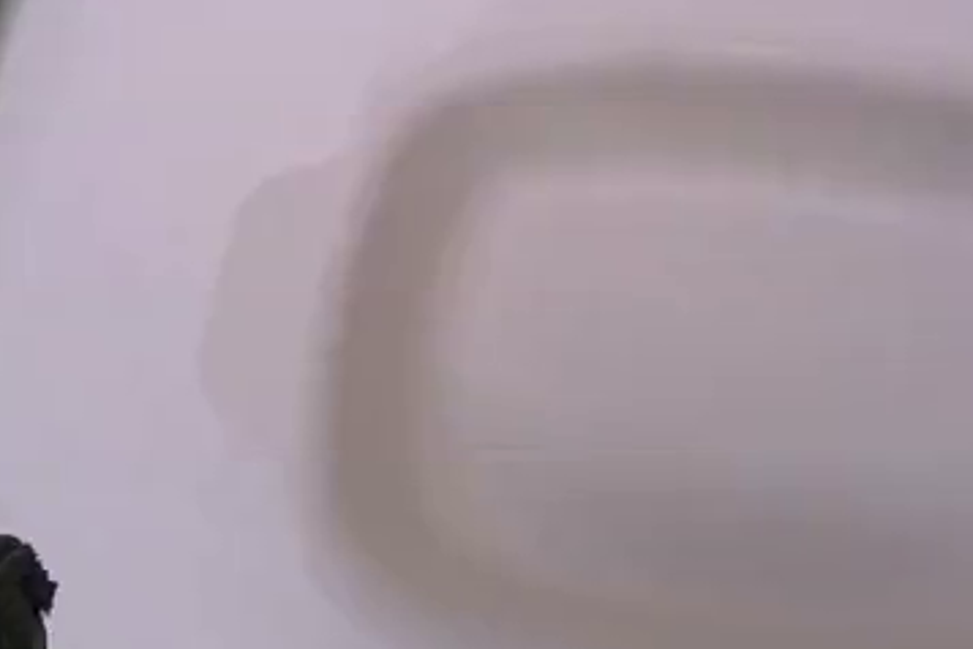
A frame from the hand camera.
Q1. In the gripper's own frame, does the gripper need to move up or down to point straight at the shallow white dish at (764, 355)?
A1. In the tool frame, the vertical direction toward the shallow white dish at (764, 355) is down.

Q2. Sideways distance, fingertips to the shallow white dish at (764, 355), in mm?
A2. 52 mm right to line up with the shallow white dish at (764, 355).

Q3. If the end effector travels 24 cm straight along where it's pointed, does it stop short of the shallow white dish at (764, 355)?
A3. Nope.

